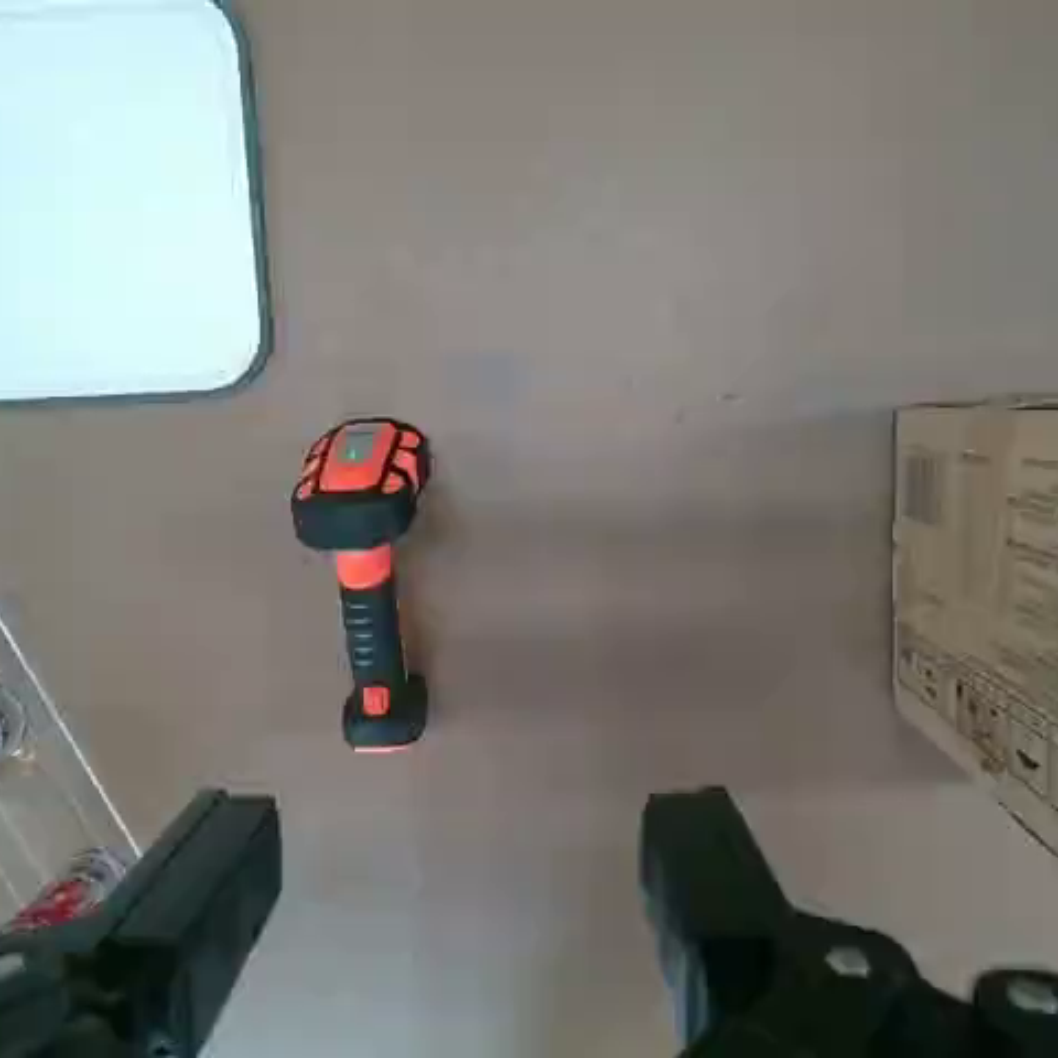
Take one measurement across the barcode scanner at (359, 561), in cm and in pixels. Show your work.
Real size ≈ 20.0 cm
Edge pixels: (356, 748), (362, 419)
Size in pixels = √((362 − 356)² + (748 − 419)²) = 329 px
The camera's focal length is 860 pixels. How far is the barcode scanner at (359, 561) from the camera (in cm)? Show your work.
Depth = focal length × real size / size in pixels = 860 × 20.0 / 329 = 52.3 cm
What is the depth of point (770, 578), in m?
0.557
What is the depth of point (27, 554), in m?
0.572
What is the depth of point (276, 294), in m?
0.538
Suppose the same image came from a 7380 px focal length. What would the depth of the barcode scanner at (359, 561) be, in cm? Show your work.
Depth = focal length × real size / size in pixels = 7380 × 20.0 / 329 = 448.6 cm
